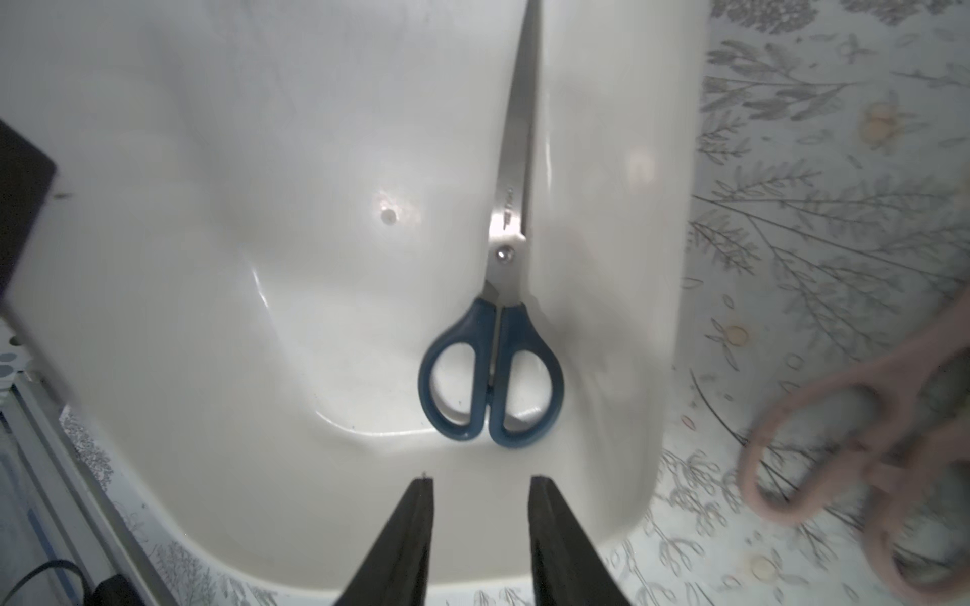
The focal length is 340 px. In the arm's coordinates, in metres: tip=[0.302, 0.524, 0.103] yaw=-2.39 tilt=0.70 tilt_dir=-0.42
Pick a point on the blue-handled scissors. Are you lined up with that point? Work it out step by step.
Blue-handled scissors: at (506, 337)
Spot straight below the gripper: (526, 446)
Gap right in the picture ≈ -0.004 m
Gap up in the picture ≈ 0.046 m
Picture right, in the arm's axes = (cos(yaw), sin(yaw)) = (cos(-2.39), sin(-2.39)) = (-0.731, -0.683)
Picture up, in the arm's axes = (-sin(yaw), cos(yaw)) = (0.683, -0.731)
Move = gap right · picture right + gap up · picture up = -0.004 · (-0.731, -0.683) + 0.046 · (0.683, -0.731) = (0.034, -0.031) m
New position = tip + move = (0.302, 0.524) + (0.034, -0.031) = (0.336, 0.493) m
Length of the move = √(0.034² + (-0.031)²) = 0.046 m
Lined up (within 0.02 m)? 0.046 ≥ 0.02, so no
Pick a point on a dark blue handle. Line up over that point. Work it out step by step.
Dark blue handle: at (473, 331)
Spot straight below the gripper: (526, 446)
Gap right in the picture ≈ -0.017 m
Gap up in the picture ≈ 0.048 m
Picture right, in the arm's axes = (cos(yaw), sin(yaw)) = (cos(-2.39), sin(-2.39)) = (-0.731, -0.683)
Picture up, in the arm's axes = (-sin(yaw), cos(yaw)) = (0.683, -0.731)
Move = gap right · picture right + gap up · picture up = -0.017 · (-0.731, -0.683) + 0.048 · (0.683, -0.731) = (0.045, -0.023) m
New position = tip + move = (0.302, 0.524) + (0.045, -0.023) = (0.347, 0.501) m
Length of the move = √(0.045² + (-0.023)²) = 0.051 m
Lined up already (within 0.02 m)? 0.051 ≥ 0.02, so no
